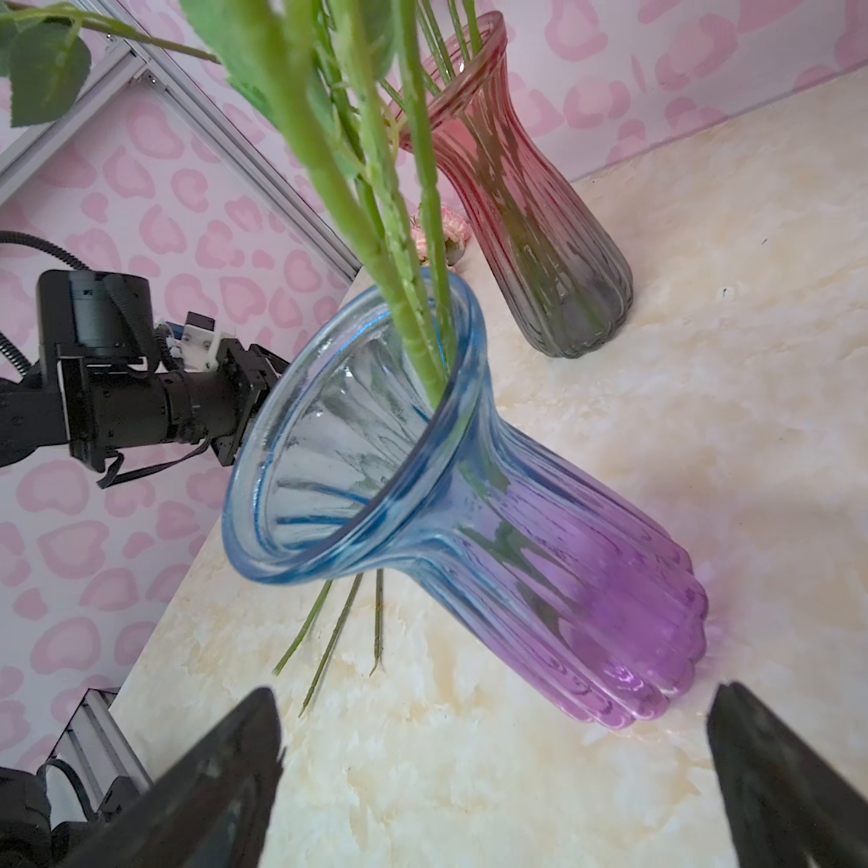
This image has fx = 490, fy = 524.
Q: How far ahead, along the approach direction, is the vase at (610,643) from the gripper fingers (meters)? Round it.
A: 0.08 m
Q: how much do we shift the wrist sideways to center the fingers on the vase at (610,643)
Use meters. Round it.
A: right: 0.05 m
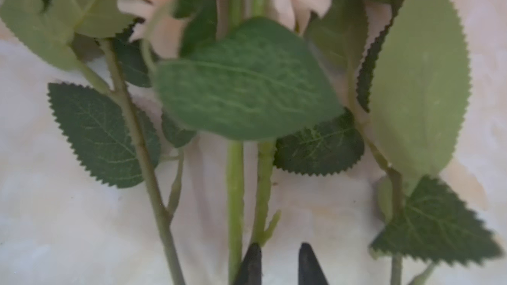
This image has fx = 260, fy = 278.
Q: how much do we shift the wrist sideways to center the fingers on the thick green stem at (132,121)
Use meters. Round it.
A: left: 0.06 m
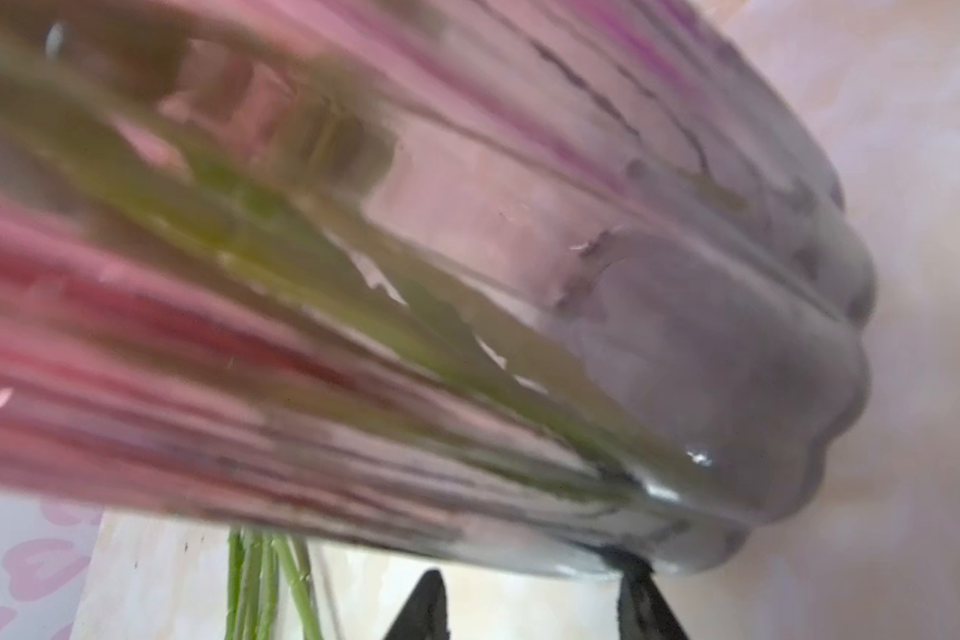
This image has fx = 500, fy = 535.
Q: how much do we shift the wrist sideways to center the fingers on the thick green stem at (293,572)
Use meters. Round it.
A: left: 0.10 m
